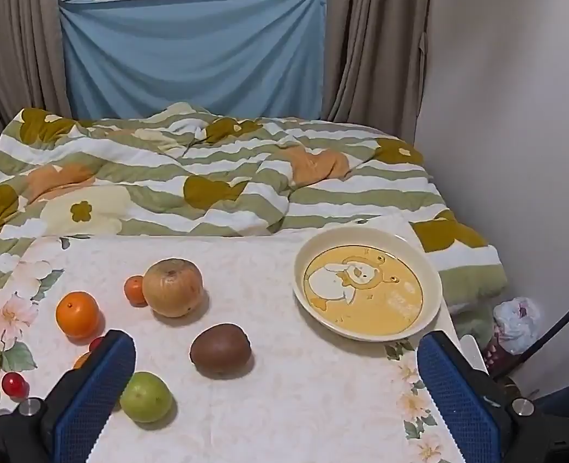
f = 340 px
Estimate depth: the point at (54, 166). I need it in millimeters.
882
Give me the range from the camera to the point at (327, 344). I need it in millimeters.
371
Range to the point at (292, 19)? I need it in millimeters.
1347
For my depth test, please say which of the point at (312, 267) and the point at (401, 219) is the farther object.
point at (401, 219)
From the viewpoint of this shot, is the point at (302, 58) under 600 mm away? Write 1 for yes and 0 for no.
0
Estimate the distance between the camera and the point at (437, 210). I need it in millimeters.
877
